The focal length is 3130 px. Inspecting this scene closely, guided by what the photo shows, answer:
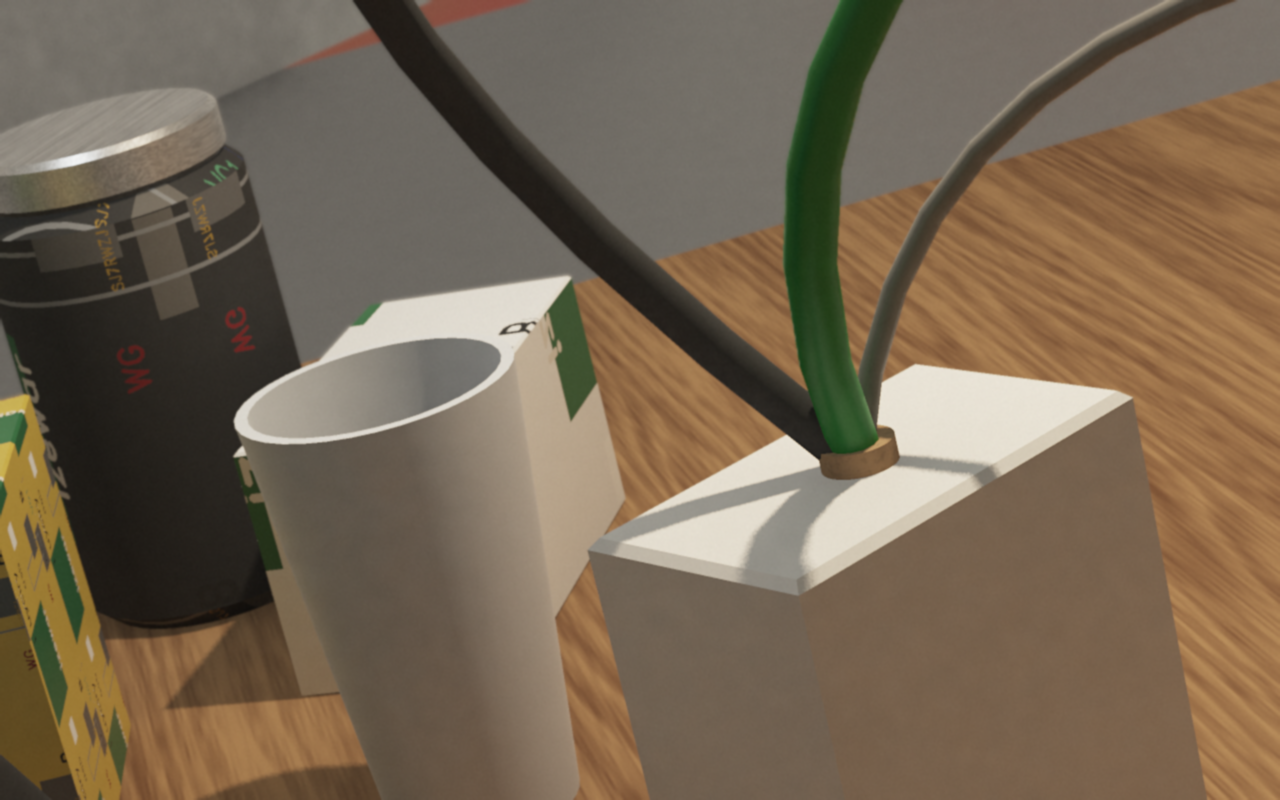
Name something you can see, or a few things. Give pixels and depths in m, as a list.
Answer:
- jar (143, 343): 0.876 m

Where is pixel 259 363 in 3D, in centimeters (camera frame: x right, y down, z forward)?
(-10.9, -1.0, 89.6)

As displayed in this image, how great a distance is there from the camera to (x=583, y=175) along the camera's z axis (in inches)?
165.73

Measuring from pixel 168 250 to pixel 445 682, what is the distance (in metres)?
0.208

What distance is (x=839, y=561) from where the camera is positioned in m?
0.567

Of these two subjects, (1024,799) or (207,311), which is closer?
(1024,799)

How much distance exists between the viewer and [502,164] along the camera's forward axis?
57.6 centimetres

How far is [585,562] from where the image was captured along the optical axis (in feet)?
2.897

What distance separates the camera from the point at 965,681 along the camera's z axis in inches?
23.27

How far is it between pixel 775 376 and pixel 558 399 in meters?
0.282

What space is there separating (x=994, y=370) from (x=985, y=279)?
0.299 ft

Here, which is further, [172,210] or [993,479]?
[172,210]

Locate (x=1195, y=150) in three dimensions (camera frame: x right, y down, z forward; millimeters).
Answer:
(201, -90, 1131)

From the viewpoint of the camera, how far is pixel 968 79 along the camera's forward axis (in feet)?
13.869

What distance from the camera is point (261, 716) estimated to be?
32.91 inches

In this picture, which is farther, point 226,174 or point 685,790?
point 226,174

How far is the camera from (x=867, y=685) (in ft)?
1.882

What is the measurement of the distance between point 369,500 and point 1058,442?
0.558ft
